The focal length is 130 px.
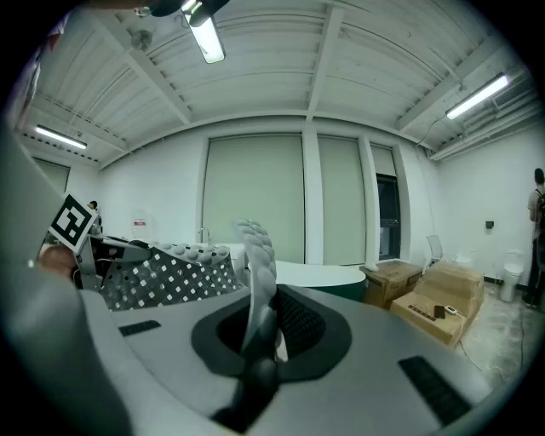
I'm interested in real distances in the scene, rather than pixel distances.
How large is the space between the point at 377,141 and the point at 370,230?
5.746 feet

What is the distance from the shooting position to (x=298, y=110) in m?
1.595

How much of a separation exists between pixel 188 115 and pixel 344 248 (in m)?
3.299

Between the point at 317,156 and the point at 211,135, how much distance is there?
1.814 meters

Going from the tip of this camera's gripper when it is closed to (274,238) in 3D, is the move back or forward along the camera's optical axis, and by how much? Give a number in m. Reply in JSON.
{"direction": "forward", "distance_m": 1.764}

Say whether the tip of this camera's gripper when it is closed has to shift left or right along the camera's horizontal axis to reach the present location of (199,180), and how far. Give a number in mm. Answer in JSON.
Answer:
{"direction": "left", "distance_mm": 1155}

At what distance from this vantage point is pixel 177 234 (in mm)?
1716

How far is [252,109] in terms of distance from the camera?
1.609 m

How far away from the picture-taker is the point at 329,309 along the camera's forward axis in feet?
0.205

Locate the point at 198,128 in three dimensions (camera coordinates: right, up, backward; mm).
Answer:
(-1333, 1604, -1802)

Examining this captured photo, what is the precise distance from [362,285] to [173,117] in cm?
363.4

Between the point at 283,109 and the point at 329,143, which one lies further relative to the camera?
the point at 329,143

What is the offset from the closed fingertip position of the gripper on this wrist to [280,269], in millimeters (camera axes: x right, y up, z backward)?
(82, -563, -1400)

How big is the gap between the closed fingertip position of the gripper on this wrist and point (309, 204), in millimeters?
1717

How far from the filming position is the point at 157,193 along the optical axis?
5.734 ft

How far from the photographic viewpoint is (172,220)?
5.658 feet

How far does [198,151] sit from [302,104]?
1.822 metres

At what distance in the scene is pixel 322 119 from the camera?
5.873ft

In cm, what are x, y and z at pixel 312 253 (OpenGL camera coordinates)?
(52.8, -47.2, -169.6)

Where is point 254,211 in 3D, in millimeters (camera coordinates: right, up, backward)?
(-300, 109, -1889)

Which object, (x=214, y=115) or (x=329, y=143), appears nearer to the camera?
(x=214, y=115)

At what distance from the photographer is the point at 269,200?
189.8 centimetres

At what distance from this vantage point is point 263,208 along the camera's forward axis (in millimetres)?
1892

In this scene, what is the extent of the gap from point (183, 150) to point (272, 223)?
197.9 cm
